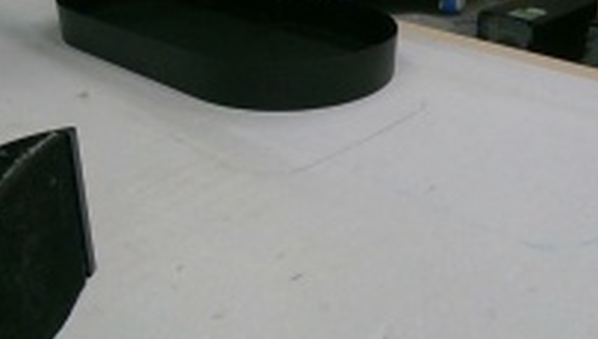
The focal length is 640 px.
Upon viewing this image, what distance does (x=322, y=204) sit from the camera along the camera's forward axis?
11.21 inches

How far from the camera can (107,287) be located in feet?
0.78

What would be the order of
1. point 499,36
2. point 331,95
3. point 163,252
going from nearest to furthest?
point 163,252 → point 331,95 → point 499,36

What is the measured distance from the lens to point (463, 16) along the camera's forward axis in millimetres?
2891

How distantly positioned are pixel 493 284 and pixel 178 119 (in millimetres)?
204

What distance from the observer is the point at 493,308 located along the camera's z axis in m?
0.22

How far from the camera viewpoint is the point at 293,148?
332 millimetres

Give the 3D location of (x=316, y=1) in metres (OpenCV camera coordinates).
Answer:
(0.015, -0.132, 0.497)

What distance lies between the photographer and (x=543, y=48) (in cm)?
161.1

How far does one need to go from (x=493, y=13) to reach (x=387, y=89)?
1.36m

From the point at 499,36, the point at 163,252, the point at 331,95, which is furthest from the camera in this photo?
the point at 499,36

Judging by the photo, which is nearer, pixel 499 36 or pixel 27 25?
pixel 27 25

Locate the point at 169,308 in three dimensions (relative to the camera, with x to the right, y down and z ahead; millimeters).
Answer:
(-45, 48, 228)

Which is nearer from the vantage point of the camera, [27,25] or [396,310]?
[396,310]

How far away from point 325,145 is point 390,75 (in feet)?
0.32

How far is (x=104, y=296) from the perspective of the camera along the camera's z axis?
23.4 centimetres

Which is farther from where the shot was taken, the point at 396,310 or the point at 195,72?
the point at 195,72

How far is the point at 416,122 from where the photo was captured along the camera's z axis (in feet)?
1.18

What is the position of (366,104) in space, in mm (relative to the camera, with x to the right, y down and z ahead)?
(41, -39, 383)

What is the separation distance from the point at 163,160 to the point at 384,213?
0.383ft

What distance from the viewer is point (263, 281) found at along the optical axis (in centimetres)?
24.0

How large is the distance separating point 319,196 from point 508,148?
0.11 m

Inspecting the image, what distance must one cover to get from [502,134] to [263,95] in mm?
136
